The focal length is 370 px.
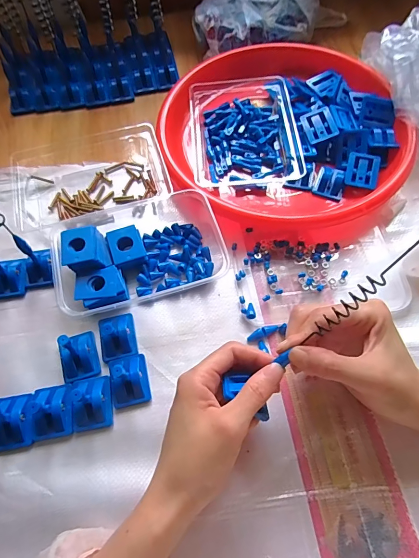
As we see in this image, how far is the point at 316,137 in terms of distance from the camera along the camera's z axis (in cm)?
44.9

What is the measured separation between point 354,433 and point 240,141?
35.1cm

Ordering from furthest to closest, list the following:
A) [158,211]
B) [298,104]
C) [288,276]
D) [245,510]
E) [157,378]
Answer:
[298,104] → [158,211] → [288,276] → [157,378] → [245,510]

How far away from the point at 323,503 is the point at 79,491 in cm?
19.7

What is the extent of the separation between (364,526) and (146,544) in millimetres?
168

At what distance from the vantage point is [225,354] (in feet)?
0.933

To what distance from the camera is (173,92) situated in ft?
1.558

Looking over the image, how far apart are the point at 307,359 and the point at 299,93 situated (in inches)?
15.27

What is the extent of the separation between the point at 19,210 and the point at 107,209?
3.86 inches

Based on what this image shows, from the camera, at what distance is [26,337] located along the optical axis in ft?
1.194

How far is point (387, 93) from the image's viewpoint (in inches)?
18.61

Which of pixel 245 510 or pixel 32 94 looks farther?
pixel 32 94

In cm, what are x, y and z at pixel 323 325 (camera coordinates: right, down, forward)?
(8.2, 3.4, 26.6)

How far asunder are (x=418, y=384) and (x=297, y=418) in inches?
4.01

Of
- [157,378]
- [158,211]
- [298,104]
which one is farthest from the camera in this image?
[298,104]

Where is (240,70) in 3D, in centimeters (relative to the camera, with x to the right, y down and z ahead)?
(4.3, -29.3, 52.7)

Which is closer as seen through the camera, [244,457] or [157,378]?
[244,457]

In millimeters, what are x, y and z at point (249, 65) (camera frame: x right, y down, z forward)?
(57, -300, 526)

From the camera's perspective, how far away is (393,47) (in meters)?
0.389

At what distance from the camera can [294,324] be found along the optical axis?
29.3 centimetres

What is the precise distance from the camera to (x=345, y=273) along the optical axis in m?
0.381

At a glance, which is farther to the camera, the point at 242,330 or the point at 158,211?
the point at 158,211

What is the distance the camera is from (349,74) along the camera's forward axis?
19.71 inches
